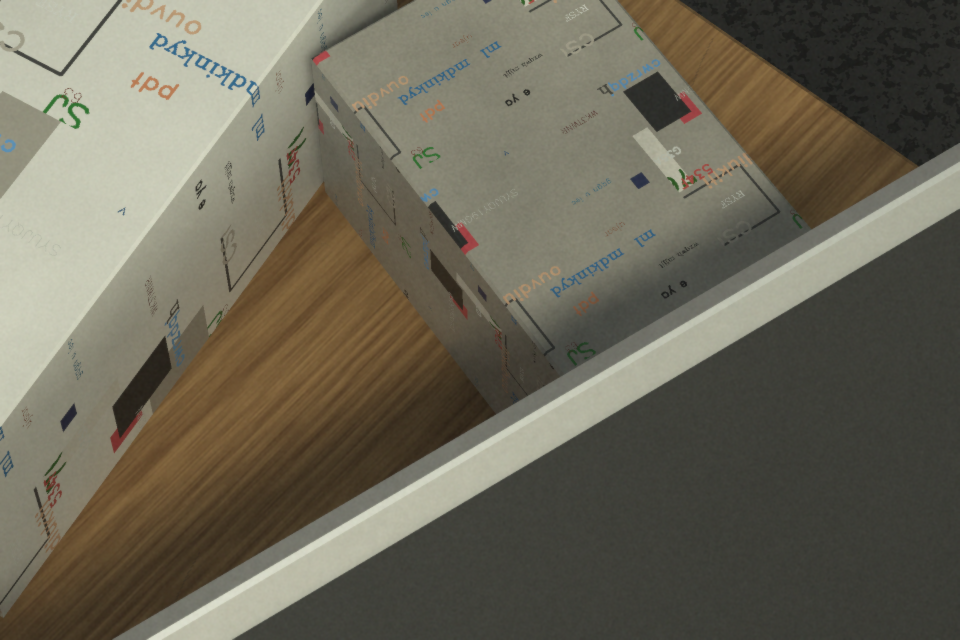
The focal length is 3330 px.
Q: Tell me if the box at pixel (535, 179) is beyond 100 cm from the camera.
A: no
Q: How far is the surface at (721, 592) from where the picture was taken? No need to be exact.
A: approx. 67 cm
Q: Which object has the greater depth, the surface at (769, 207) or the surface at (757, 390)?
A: the surface at (769, 207)
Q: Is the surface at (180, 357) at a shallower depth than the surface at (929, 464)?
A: no
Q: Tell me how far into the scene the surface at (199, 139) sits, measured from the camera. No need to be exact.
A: approx. 79 cm
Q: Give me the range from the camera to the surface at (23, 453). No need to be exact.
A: approx. 77 cm
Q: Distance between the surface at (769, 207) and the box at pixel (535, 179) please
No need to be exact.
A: approx. 6 cm
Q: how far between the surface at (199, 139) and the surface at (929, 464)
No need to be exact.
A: approx. 20 cm
